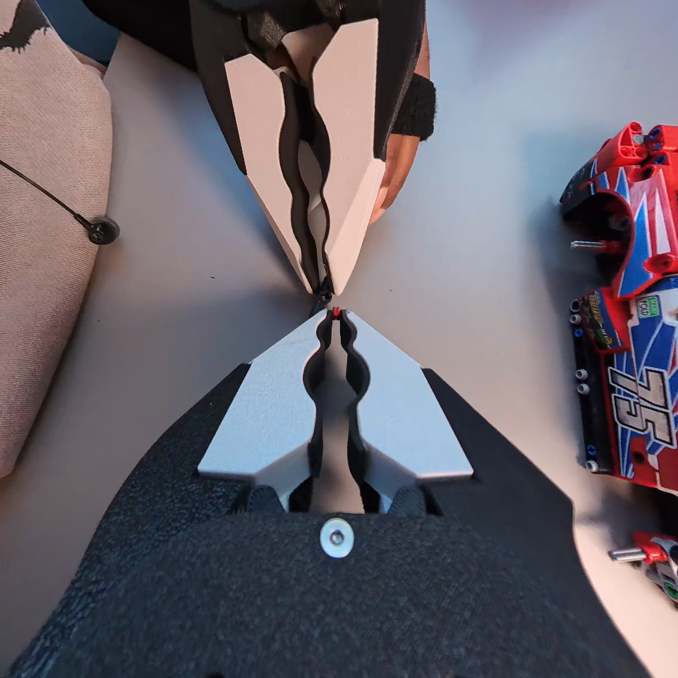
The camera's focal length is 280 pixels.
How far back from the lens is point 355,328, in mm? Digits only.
116
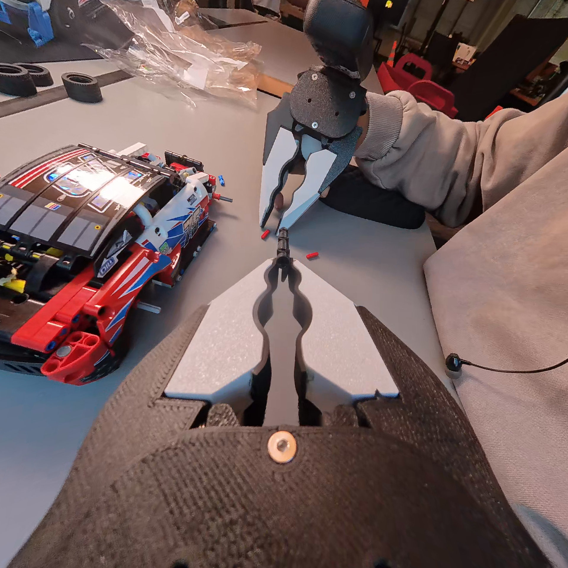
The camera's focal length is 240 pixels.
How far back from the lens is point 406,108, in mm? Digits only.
298
